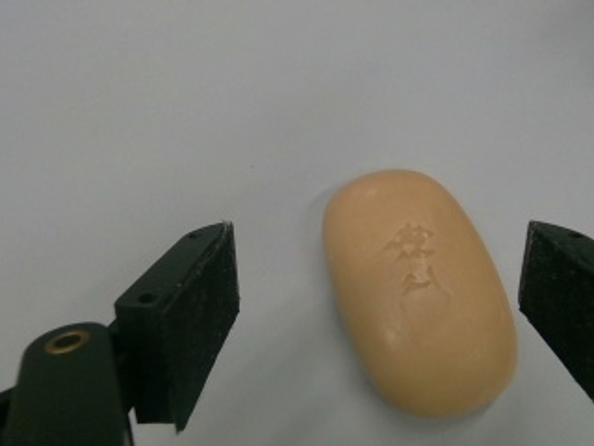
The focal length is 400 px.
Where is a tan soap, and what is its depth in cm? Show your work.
Position in the image: (424, 307)
Edges: (372, 173), (464, 412)
Span in the image = √((464 − 372)² + (412 − 173)²) = 256 px
Actual span ≈ 9.1 cm
Distance = focal length × actual span ÷ span in the image = 400 × 9.1 ÷ 256 = 14.2 cm
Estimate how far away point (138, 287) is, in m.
0.070
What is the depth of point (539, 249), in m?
0.091
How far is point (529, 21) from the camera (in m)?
0.238
